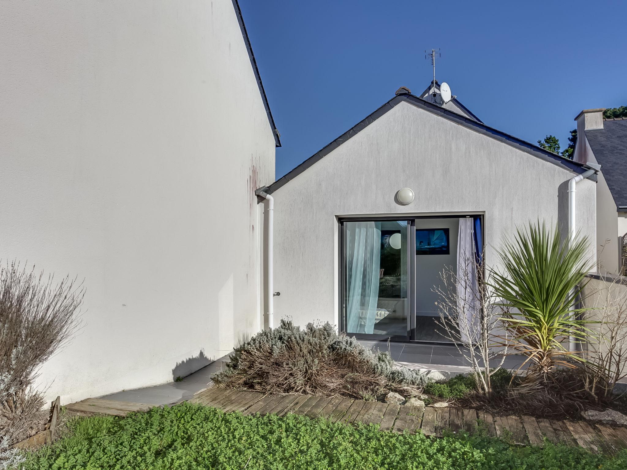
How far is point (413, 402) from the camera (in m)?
4.211
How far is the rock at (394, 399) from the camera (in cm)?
439.8
